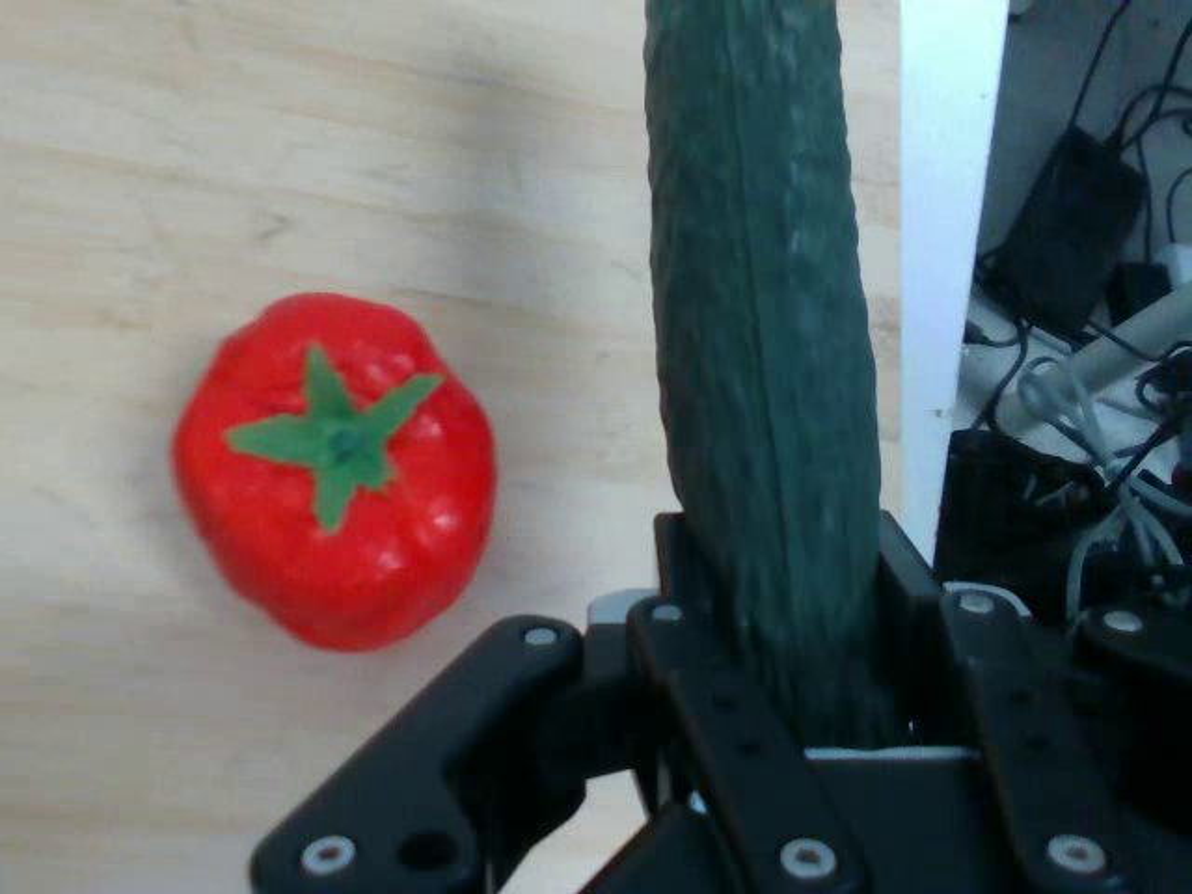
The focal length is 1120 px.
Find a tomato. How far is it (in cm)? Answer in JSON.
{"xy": [338, 468], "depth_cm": 23.9}
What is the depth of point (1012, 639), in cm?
13.4
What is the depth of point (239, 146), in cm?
31.4
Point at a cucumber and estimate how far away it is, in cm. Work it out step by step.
Location: (764, 336)
Edges: (660, 385), (873, 361)
Size in pixels = √((873 - 660)² + (385 - 361)²) = 214 px
Real size ≈ 3.4 cm
Distance = focal length · real size / size in pixels = 1120 · 3.4 / 214 = 17.8 cm
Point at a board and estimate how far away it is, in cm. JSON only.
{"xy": [151, 187], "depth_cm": 30.4}
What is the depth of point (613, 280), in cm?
32.9
